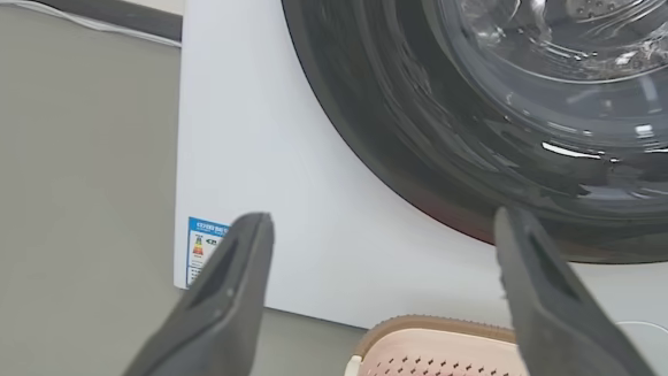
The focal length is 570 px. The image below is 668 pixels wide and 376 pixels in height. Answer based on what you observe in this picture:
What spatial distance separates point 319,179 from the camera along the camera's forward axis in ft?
1.641

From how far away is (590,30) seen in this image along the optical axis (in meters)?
0.412

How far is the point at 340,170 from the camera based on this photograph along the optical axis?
48.8 centimetres

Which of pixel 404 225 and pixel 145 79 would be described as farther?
pixel 145 79

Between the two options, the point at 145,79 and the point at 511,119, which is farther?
the point at 145,79

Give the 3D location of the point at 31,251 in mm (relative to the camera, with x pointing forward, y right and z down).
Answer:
(662, -332, 68)

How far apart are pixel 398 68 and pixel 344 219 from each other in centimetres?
17.1

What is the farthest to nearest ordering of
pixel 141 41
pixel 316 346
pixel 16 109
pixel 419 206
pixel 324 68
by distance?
pixel 141 41 > pixel 16 109 > pixel 316 346 > pixel 419 206 > pixel 324 68

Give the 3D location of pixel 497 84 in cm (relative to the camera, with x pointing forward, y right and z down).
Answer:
(42.6, 12.6, -8.0)

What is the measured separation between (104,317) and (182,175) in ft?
0.665

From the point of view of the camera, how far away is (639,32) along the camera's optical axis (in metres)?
0.407

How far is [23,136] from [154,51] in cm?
27.1

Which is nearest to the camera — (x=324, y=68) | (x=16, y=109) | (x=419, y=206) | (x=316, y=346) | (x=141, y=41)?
(x=324, y=68)

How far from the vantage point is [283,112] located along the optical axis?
45.8 centimetres

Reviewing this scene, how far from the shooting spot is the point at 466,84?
421 millimetres

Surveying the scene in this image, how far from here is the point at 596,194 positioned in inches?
17.32

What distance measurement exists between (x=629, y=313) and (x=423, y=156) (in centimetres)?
29.4

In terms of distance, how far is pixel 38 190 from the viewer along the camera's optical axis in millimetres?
725

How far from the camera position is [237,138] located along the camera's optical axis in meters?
0.485

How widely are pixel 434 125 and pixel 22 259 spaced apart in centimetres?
48.6

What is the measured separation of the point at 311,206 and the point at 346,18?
19.8cm

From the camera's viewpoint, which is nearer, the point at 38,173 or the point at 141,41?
the point at 38,173

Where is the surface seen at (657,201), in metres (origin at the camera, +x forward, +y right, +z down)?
(0.430, 0.256, 0.012)
